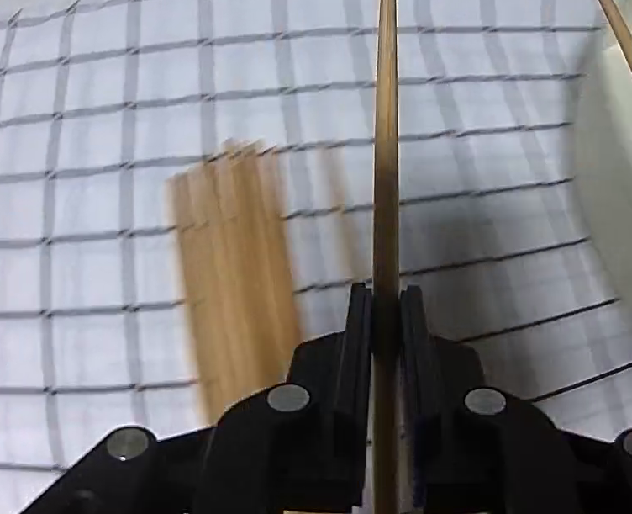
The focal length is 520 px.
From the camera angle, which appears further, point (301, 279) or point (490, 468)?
point (301, 279)

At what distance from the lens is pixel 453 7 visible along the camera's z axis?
0.308m

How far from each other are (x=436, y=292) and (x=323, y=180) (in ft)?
0.278

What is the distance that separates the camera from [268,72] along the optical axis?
0.296 m

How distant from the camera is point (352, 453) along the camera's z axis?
2.91 inches

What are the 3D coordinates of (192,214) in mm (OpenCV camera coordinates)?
(-65, -21, 266)

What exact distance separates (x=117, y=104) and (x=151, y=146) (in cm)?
3.9

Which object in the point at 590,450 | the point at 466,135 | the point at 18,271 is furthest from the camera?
the point at 466,135

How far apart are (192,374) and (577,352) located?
0.655 ft

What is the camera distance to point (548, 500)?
5.6 centimetres

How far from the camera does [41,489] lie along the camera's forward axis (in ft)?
0.705

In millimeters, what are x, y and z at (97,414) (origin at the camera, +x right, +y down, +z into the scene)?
(-109, 80, 231)

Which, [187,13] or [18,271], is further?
[187,13]

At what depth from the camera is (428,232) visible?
0.890 ft

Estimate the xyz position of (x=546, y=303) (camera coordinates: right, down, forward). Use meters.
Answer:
(0.124, 0.028, 0.261)

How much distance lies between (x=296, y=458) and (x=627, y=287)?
0.743 ft

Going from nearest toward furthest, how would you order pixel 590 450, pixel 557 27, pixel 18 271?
pixel 590 450 → pixel 18 271 → pixel 557 27

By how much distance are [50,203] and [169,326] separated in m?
0.099

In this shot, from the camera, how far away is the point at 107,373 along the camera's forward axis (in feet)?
0.780

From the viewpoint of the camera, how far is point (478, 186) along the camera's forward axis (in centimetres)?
28.2

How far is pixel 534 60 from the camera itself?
31.6 cm

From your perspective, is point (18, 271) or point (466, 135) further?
point (466, 135)

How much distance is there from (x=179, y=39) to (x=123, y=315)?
170 mm
